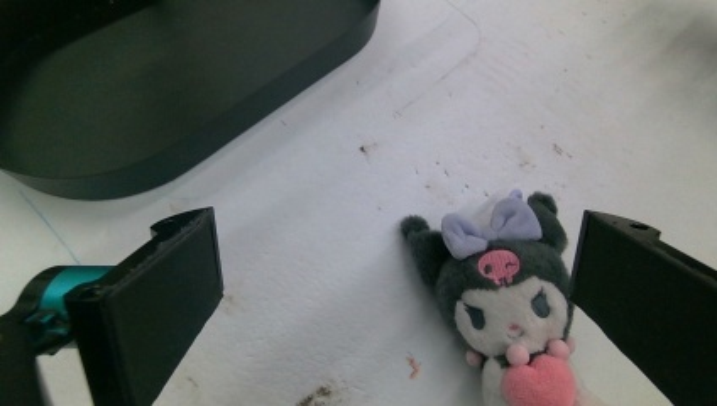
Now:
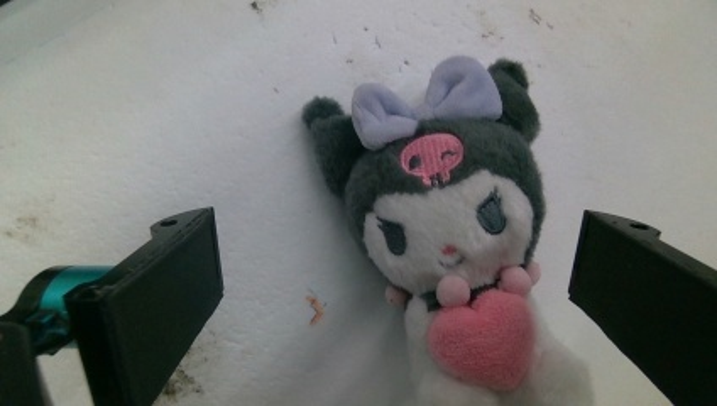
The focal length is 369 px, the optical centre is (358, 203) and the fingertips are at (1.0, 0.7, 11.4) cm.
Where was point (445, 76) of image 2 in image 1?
[503, 211]
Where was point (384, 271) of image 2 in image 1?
[468, 340]
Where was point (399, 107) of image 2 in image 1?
[473, 230]
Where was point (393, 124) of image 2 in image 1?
[471, 242]
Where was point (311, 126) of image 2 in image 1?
[408, 236]
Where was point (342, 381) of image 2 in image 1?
out of view
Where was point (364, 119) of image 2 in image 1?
[452, 239]
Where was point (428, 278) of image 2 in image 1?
[500, 346]
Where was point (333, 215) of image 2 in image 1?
[423, 298]
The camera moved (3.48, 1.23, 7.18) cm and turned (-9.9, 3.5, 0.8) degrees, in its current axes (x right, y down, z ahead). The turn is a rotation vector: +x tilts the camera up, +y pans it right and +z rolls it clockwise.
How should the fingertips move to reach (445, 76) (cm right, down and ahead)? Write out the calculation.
In image 1: (503, 211)
Lens distortion: small
Without the rotation = (503, 211) rotated by (9.9, -3.5, -0.8) degrees = (479, 145)
Disparity in y = 145 − 76 = 69 px
Pixels from centre = 145 − 203 = -58 px
Depth = (focal length × move down − pixels from centre × move ahead) / disparity = (369 × 1.23 − (-58) × 7.18) / 69 = (453.87 − (-416.44)) / 69 = 870.31 / 69 = 12.6 cm
Right of the camera = (x − centre x) × depth / focal length = (445 − 358) × 12.6 / 369 = 3.0 cm
Down from the camera = (y − centre y) × depth / focal length = (76 − 203) × 12.6 / 369 = -4.3 cm
Offset = (right, down, depth) − fingertips = (3.0, -4.3, 12.6) − (1.0, 0.7, 11.4) = (2.0, -5.0, 1.2) cm
Between the fingers? no
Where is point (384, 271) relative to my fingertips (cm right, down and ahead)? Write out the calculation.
In image 1: (468, 340)
Lens distortion: small
Without the rotation = (468, 340) rotated by (9.9, -3.5, -0.8) degrees = (441, 268)
Disparity in x = 441 − 384 = 57 px
Pixels from centre = 441 − 358 = 83 px
Depth = (focal length × move right − pixels from centre × move ahead) / disparity = (369 × 3.48 − 83 × 7.18) / 57 = (1284.12 − 595.94) / 57 = 688.18 / 57 = 12.1 cm
Right of the camera = (x − centre x) × depth / focal length = (384 − 358) × 12.1 / 369 = 0.9 cm
Down from the camera = (y − centre y) × depth / focal length = (271 − 203) × 12.1 / 369 = 2.2 cm
Offset = (right, down, depth) − fingertips = (0.9, 2.2, 12.1) − (1.0, 0.7, 11.4) = (-0.1, 1.5, 0.7) cm
Between the fingers? maybe
